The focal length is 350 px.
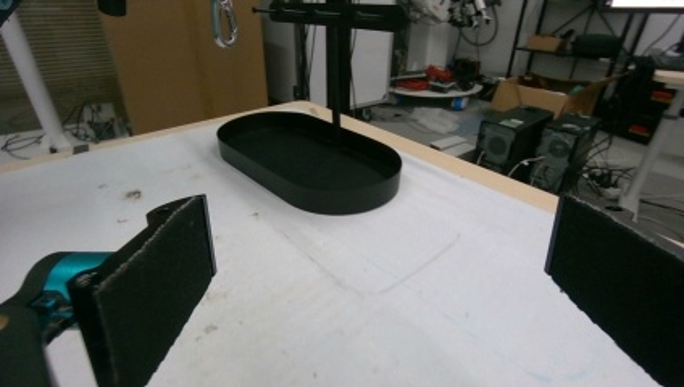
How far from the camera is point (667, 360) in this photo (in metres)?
0.060

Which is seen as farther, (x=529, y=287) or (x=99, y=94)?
(x=99, y=94)

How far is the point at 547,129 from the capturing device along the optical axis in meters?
1.516

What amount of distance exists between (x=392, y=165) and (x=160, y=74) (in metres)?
1.754

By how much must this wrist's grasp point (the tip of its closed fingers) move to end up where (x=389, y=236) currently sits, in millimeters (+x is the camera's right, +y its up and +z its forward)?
(38, -36, 229)

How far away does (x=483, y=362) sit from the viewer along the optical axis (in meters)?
0.227

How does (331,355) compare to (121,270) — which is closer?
(121,270)

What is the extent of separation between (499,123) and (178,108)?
5.267 ft

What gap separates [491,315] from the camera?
259 millimetres

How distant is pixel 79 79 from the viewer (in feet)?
7.010

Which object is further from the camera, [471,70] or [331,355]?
[471,70]

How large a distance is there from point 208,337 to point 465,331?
0.588ft

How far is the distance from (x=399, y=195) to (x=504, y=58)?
126.32 inches

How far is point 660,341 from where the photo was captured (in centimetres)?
6.1

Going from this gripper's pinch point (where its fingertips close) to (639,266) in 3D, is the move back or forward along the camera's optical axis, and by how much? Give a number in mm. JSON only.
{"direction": "back", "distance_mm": 48}

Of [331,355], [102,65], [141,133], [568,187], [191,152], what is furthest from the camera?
[102,65]

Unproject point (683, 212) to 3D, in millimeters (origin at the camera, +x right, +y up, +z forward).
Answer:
(1522, -86, 1556)

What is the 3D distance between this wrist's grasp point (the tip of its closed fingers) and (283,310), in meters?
0.179

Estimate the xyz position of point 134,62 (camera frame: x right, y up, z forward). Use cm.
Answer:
(-101.4, 64.1, 170.4)

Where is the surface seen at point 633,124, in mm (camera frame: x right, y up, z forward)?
(1851, 432, 2210)

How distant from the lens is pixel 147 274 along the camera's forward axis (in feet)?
0.204

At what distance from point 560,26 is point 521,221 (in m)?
3.062

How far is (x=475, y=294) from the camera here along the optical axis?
277 millimetres

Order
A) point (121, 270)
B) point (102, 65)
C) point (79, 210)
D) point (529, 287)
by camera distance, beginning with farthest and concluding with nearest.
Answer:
point (102, 65) > point (79, 210) > point (529, 287) > point (121, 270)

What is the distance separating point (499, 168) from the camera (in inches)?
60.05

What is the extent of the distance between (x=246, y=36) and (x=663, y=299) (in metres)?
2.118

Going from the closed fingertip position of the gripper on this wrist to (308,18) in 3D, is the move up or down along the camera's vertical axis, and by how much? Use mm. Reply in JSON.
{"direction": "up", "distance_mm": 224}
